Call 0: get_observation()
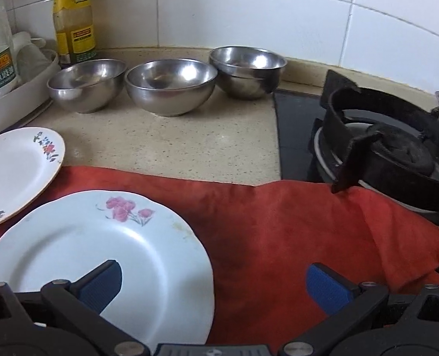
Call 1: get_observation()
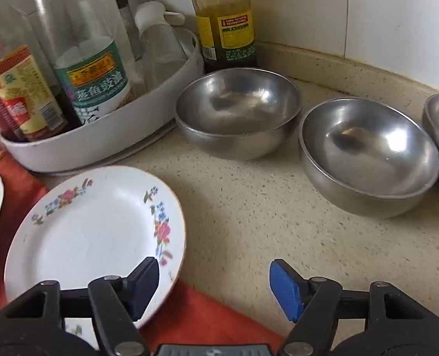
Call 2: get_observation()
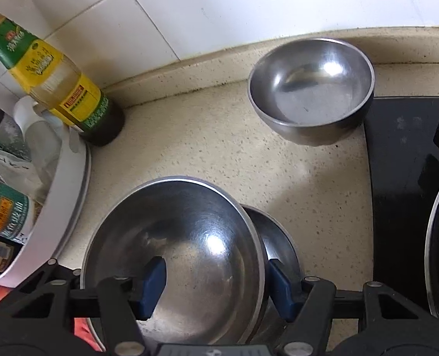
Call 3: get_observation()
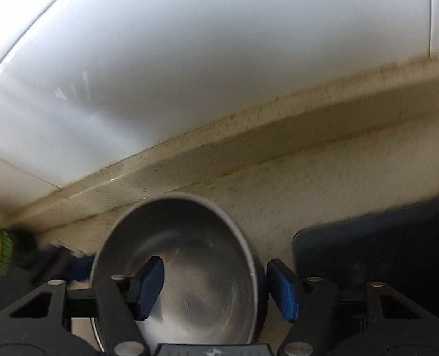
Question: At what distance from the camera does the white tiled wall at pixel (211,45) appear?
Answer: 13.1 cm

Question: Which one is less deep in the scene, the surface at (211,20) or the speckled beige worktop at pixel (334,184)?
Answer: the surface at (211,20)

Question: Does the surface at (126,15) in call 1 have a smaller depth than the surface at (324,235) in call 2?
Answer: no

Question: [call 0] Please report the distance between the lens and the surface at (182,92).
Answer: 31.0 cm

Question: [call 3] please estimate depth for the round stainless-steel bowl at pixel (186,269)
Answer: 16.2 cm

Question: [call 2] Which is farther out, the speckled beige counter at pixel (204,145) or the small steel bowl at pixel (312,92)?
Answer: the speckled beige counter

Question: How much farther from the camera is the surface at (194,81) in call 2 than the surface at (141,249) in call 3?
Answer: 17.6 cm

